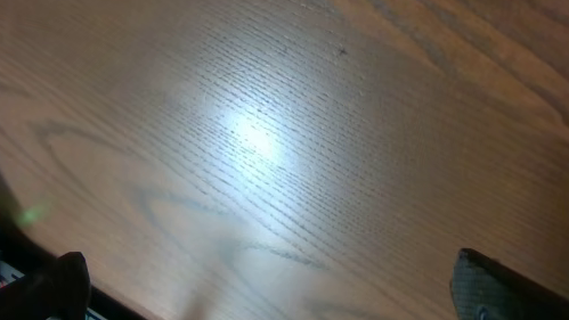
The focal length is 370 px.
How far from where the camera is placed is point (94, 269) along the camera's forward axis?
40.5 cm

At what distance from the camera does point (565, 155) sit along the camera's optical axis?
230 millimetres

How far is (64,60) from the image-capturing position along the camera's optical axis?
29.5 centimetres

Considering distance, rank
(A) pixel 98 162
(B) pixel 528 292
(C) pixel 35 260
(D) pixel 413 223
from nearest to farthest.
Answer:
(B) pixel 528 292
(D) pixel 413 223
(A) pixel 98 162
(C) pixel 35 260

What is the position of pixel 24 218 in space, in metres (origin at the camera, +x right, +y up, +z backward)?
(-0.291, -0.065, -0.401)

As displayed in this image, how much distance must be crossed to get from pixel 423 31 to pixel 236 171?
167 mm

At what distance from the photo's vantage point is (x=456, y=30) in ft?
0.705

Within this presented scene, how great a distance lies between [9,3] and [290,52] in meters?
0.240

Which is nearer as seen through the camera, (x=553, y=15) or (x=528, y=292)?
(x=528, y=292)

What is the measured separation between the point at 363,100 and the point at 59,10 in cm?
24.3

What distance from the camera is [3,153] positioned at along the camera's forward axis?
14.35 inches

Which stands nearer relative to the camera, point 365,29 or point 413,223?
point 365,29

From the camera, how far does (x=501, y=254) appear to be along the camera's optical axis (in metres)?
0.269

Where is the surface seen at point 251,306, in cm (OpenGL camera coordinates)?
(-3.2, -14.2, -36.1)

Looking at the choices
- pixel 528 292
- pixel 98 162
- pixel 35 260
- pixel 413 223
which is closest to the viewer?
pixel 528 292

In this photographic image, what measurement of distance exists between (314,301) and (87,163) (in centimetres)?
24.4

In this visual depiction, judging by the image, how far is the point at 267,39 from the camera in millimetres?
245

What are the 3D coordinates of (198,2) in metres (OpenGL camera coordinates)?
(-0.059, 0.108, -0.246)

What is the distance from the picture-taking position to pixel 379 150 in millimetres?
259

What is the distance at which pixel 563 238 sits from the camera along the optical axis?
0.829 ft

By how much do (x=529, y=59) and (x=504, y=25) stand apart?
2.5 cm

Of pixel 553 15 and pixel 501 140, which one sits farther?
pixel 501 140

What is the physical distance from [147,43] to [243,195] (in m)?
0.140
